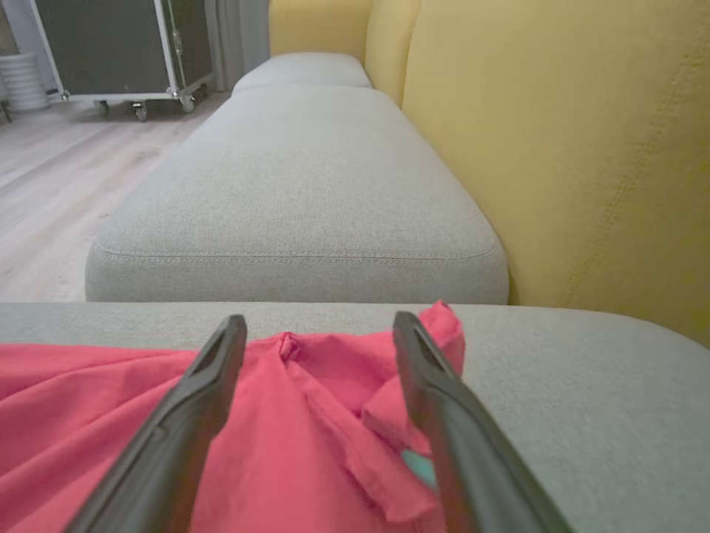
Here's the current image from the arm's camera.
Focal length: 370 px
**Question:** Pixel (612, 124) nearer to the lens than pixel (222, 405)? Write 1 for yes and 0 for no.
**Answer:** 0

**Question:** Between pixel (311, 371) and pixel (364, 27), which is at greater depth?
**Answer:** Pixel (364, 27) sits farther back.

**Question:** How far into the scene is pixel (675, 69), counting from the camera, in inches? Roughly is fine.
**Answer:** It's 13 inches away.

**Question:** Which has more distance from the camera: pixel (127, 391) or pixel (120, 54)?
**Answer:** Pixel (120, 54), by depth.

